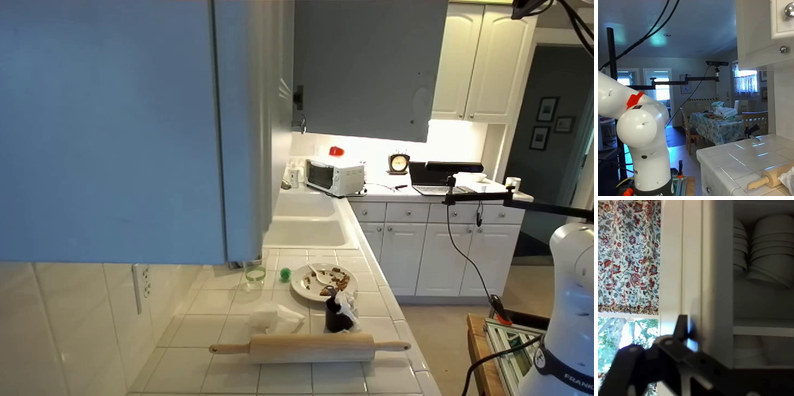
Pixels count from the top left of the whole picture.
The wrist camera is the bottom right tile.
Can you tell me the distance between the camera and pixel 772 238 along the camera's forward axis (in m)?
0.554

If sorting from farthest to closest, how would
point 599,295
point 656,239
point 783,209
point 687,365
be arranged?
1. point 599,295
2. point 656,239
3. point 783,209
4. point 687,365

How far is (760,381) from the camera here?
0.282 ft

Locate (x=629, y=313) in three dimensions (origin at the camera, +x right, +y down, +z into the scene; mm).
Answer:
(-275, 65, 839)

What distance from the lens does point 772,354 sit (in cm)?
59.3

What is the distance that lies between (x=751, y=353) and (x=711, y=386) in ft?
1.769

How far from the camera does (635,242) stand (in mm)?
858

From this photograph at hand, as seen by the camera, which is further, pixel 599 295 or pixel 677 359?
pixel 599 295

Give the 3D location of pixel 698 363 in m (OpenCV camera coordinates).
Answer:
(0.001, 0.030, 0.091)

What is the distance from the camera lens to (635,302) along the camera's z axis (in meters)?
0.834

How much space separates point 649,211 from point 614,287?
0.347 m

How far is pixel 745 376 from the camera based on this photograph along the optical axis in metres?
0.080

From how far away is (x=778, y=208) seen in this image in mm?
545

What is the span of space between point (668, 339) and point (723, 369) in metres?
0.043

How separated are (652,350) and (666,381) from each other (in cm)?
1.9

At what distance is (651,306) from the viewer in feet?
2.665

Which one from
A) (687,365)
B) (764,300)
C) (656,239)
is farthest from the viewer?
(656,239)

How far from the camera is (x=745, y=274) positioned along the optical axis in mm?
613

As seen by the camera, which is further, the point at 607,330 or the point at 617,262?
the point at 607,330

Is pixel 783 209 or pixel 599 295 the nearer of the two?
pixel 783 209

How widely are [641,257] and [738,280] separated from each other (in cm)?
43.1

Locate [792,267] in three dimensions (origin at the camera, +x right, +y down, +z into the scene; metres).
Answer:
(0.274, -0.086, 0.552)
